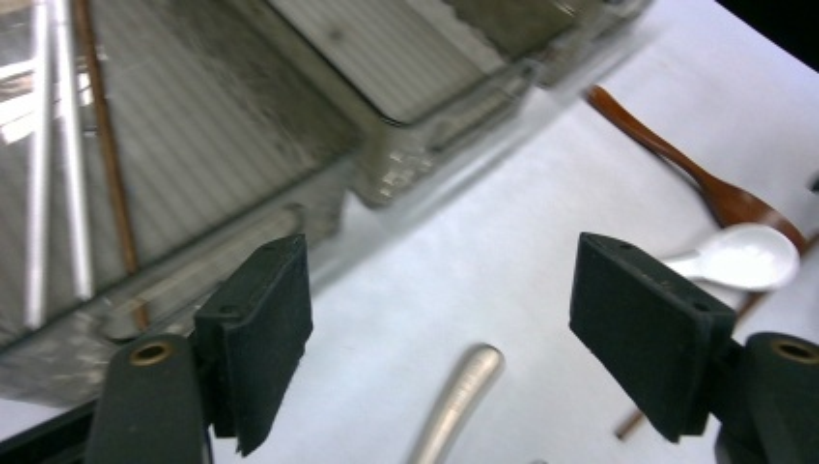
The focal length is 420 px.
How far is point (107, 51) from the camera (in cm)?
25.3
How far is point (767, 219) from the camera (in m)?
0.285
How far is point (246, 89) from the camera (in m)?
0.240
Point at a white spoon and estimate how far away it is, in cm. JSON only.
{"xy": [746, 260], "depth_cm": 27.5}
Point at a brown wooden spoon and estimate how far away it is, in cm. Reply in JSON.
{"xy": [738, 207], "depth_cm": 29.1}
